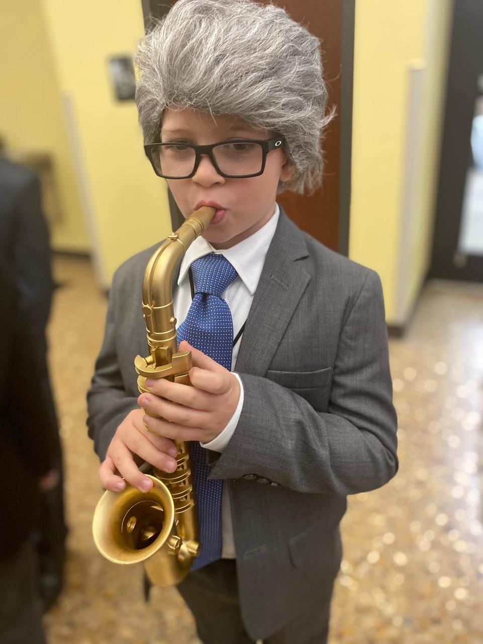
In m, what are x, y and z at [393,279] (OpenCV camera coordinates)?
(0.33, -0.09, 1.10)

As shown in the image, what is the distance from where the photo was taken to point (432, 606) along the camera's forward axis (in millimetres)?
1594

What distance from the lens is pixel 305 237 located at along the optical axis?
77 centimetres

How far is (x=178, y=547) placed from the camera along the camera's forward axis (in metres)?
0.77

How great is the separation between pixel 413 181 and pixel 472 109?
1.40m

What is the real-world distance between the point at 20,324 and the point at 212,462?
1.92ft

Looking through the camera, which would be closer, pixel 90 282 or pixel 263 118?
pixel 263 118

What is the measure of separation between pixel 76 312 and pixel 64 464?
171 cm

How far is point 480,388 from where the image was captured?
2404mm

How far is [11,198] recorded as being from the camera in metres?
1.34

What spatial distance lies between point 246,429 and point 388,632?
126cm

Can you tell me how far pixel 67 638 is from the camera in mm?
1616

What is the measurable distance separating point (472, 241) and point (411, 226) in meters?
1.45

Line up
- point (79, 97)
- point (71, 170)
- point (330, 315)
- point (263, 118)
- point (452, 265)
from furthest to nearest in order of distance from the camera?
point (71, 170) > point (452, 265) > point (79, 97) > point (330, 315) > point (263, 118)

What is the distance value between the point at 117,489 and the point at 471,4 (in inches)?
123

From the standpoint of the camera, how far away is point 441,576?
1.68 meters

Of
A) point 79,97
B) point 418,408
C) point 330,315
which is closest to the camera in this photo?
point 330,315

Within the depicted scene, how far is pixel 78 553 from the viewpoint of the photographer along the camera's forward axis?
74.2 inches

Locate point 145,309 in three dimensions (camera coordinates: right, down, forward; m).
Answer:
(-0.12, -0.02, 0.62)

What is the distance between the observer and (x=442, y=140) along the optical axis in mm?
3164

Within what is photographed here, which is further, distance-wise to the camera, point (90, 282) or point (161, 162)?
point (90, 282)

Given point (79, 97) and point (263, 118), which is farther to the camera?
point (79, 97)

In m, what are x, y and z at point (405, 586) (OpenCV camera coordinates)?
(0.53, 0.86, 1.65)
